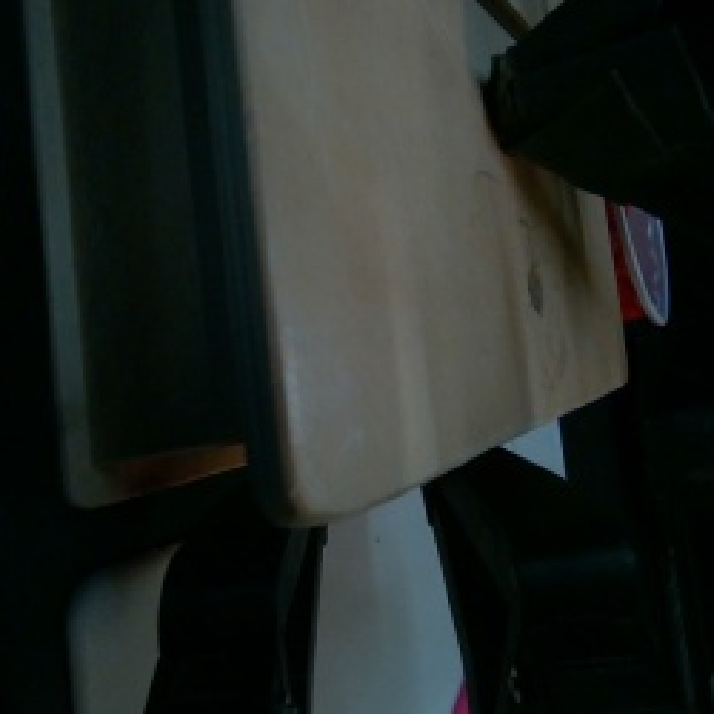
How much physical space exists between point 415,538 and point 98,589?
0.131 m

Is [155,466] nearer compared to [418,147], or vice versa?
[418,147]

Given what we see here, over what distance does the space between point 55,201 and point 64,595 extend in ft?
0.252

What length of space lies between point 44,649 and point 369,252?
113mm

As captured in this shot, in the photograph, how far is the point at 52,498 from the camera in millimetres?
113

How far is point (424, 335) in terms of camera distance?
0.068m

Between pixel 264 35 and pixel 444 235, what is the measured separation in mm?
38

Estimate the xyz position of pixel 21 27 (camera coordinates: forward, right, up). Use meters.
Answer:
(0.113, -0.086, 0.063)

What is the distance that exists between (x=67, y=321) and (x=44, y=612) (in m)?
0.055

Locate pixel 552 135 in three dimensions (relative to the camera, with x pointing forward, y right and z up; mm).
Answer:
(93, 41, 35)

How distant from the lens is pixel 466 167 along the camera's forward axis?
0.279 ft

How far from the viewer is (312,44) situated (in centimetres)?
5.8

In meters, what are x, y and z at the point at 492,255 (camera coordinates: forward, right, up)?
(0.089, 0.027, 0.015)

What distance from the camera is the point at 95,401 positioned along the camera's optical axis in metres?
0.114

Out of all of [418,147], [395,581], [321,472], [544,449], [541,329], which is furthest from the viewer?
[544,449]

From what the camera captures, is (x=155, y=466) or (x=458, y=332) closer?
(x=458, y=332)

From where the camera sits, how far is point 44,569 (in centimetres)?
11.0

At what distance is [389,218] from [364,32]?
0.021m

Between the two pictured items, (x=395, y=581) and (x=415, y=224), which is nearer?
(x=415, y=224)

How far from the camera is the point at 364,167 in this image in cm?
6.3

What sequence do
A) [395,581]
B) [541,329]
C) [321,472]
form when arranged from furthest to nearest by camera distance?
[395,581], [541,329], [321,472]

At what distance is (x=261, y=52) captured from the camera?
5.1cm

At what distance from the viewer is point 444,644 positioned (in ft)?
0.686
